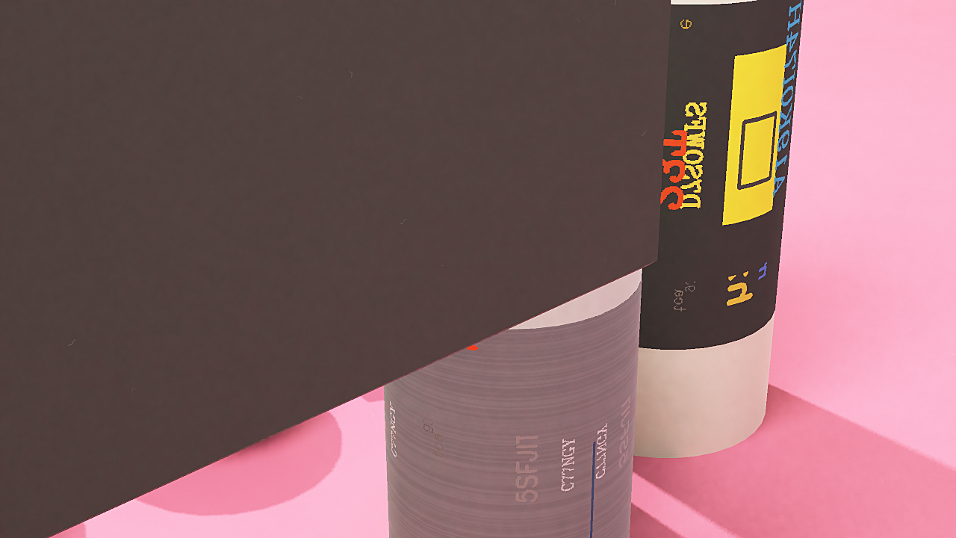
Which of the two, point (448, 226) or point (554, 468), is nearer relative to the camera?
point (448, 226)

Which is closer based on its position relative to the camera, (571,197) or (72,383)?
(72,383)

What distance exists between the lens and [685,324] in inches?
17.67

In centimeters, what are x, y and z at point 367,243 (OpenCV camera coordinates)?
(-1.7, -0.4, 22.2)

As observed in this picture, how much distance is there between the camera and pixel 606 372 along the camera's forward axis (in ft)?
1.043

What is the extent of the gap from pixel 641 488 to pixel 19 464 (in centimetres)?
29.0

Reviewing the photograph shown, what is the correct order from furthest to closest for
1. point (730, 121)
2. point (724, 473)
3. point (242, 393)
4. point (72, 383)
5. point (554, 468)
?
point (724, 473) → point (730, 121) → point (554, 468) → point (242, 393) → point (72, 383)

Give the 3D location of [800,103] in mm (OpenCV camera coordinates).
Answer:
(177, -91, 793)

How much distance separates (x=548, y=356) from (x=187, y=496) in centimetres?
18.6

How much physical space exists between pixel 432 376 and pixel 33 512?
0.431 ft

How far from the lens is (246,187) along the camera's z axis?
202mm

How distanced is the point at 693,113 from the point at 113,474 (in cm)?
25.7

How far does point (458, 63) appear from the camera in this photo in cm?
22.3

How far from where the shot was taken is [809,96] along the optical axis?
80.3 cm

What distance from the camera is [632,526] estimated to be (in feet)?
1.429

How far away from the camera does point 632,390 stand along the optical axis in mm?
332

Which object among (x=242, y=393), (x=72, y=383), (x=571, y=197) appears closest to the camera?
(x=72, y=383)

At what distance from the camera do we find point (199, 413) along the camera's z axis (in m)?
0.209

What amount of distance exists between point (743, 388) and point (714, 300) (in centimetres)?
3.8

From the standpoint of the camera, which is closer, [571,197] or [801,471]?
[571,197]

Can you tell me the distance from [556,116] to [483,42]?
2.4 cm

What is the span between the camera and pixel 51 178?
18.0 cm

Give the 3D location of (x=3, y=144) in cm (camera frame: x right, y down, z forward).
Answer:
(-5.7, -1.5, 17.4)
